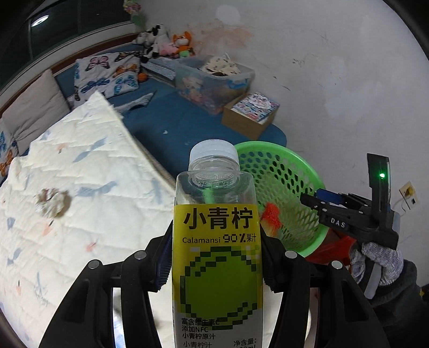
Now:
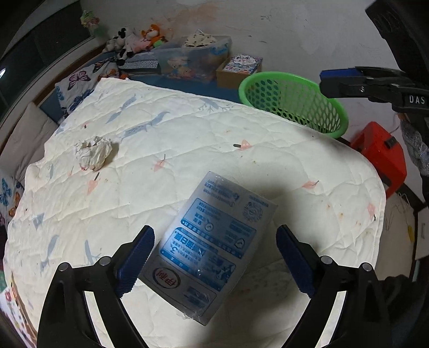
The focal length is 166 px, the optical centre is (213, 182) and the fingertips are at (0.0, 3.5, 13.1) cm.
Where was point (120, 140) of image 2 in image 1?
[73, 196]
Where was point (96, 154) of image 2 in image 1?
[48, 211]
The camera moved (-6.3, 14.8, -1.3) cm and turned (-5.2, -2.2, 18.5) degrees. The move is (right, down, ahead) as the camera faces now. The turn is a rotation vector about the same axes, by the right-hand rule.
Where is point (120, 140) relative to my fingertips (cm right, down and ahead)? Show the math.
In image 1: (73, 196)
Lens distortion: too large to triangulate
Depth ~ 23.5 cm
Right of the camera ~ -15.4 cm
Down from the camera ~ -6.9 cm
From the fingertips = (right, down, depth) - fingertips = (-15.4, -6.9, 23.5) - (0.0, 3.5, 13.1) = (-15.4, -10.4, 10.4) cm
Is that point where the fingertips would close? no
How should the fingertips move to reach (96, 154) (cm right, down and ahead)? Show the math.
In image 1: (48, 211)
Lens distortion: too large to triangulate
Depth ~ 18.4 cm
Right of the camera ~ -16.2 cm
Down from the camera ~ -3.9 cm
From the fingertips = (right, down, depth) - fingertips = (-16.2, -3.9, 18.4) - (0.0, 3.5, 13.1) = (-16.2, -7.4, 5.3) cm
Is that point where the fingertips would close? no
